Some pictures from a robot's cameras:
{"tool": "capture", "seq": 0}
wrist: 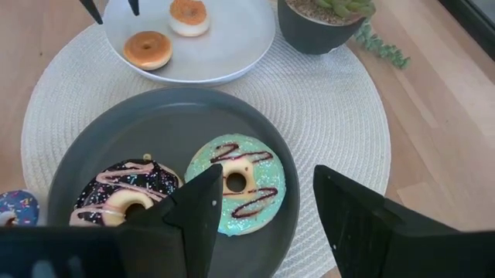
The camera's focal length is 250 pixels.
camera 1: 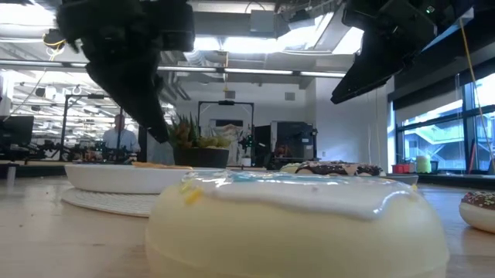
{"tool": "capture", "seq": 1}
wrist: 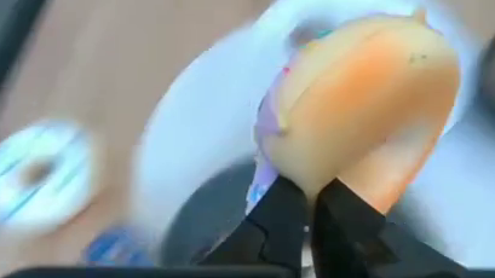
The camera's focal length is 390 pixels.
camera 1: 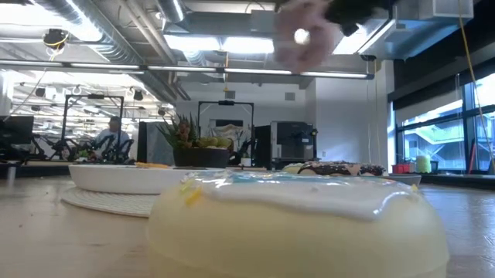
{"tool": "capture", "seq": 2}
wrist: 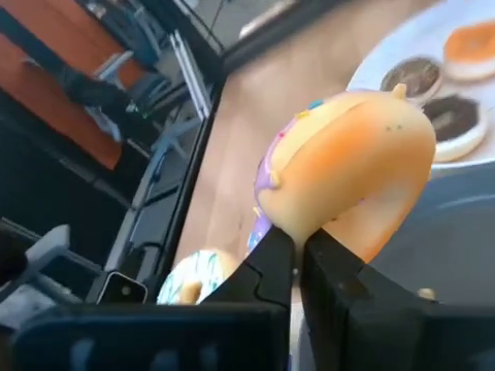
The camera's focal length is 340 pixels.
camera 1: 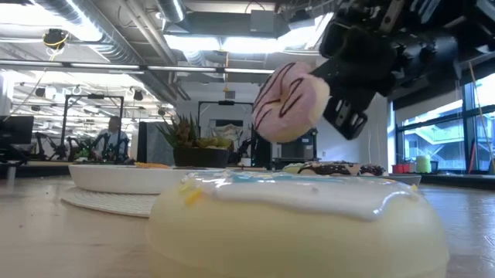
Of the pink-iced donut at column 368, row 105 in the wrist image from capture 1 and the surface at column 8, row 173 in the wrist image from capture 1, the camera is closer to the pink-iced donut at column 368, row 105 in the wrist image from capture 1.
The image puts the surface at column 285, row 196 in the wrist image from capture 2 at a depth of 9.5 cm.
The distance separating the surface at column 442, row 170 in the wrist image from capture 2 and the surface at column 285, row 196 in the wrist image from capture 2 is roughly 15.3 cm.
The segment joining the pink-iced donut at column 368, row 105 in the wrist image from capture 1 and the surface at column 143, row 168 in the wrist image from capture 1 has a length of 24.9 cm.
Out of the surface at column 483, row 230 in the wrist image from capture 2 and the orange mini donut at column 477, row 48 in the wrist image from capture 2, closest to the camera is the surface at column 483, row 230 in the wrist image from capture 2.
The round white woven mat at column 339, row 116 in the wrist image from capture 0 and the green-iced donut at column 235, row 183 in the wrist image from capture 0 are 14.6 cm apart.
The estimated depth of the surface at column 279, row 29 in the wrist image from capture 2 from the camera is 55.7 cm.
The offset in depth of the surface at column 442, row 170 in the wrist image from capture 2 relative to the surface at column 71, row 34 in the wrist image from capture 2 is -196.8 cm.
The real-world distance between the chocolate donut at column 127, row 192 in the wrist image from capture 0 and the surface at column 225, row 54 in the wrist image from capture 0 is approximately 19.0 cm.
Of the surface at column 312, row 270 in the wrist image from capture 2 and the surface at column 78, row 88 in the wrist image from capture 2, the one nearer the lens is the surface at column 312, row 270 in the wrist image from capture 2.
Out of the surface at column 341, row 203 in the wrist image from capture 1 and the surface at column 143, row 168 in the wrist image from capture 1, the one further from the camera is the surface at column 143, row 168 in the wrist image from capture 1.
